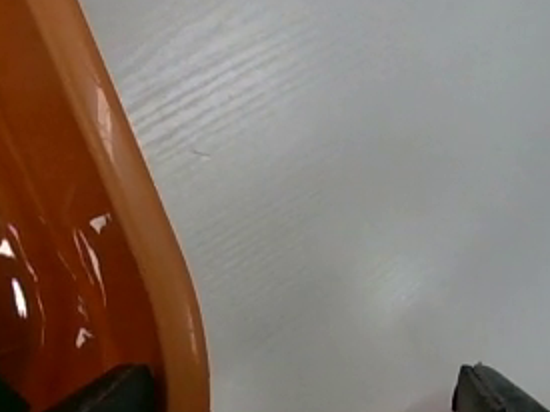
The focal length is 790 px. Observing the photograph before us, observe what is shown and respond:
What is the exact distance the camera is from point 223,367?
1.036 feet

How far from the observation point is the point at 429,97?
0.354 metres

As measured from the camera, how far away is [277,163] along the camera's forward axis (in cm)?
32.9

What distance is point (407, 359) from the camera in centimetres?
34.3

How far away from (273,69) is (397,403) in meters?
0.154

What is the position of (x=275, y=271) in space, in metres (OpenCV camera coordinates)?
(0.000, 0.027, 0.325)

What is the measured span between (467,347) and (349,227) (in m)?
0.081

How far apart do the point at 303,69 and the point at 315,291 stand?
0.093m

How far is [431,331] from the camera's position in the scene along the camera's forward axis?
0.347 meters

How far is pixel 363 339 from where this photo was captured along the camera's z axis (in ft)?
1.104

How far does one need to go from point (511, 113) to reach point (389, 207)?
0.079m

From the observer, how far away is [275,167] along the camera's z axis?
328 millimetres

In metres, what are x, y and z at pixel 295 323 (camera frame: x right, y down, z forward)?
(0.009, 0.049, 0.327)

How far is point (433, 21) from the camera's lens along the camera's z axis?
35.5cm

